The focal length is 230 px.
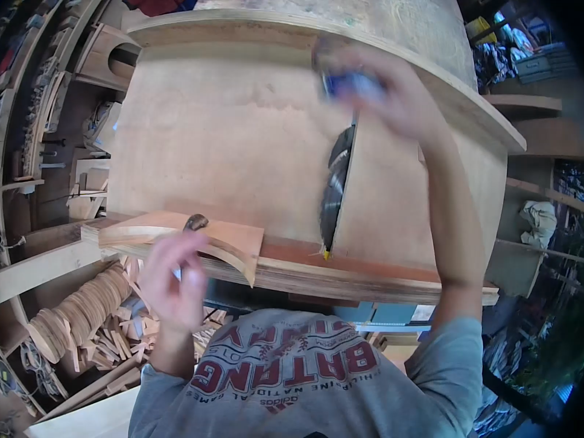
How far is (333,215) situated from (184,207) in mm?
343

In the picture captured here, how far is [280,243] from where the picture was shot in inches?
18.88

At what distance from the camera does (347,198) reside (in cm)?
49.7

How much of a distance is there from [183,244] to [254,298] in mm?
391

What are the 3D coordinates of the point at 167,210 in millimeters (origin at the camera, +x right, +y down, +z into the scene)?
(-290, -24, 470)

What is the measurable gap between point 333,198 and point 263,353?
0.346m

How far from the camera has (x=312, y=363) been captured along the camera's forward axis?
0.276 metres

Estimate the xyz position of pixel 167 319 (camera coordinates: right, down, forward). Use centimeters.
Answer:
(-12.9, 10.5, 19.0)

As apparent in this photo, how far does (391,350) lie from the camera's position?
0.867 meters

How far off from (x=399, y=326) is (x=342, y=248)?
0.387 m

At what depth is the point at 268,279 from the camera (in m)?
0.402

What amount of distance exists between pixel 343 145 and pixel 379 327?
54.2cm

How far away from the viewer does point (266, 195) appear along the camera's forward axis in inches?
18.83

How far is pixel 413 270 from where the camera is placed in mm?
489

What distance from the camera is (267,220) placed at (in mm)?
489

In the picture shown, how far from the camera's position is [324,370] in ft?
0.837

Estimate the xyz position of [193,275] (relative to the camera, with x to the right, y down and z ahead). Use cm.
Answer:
(-8.8, 5.0, 18.2)
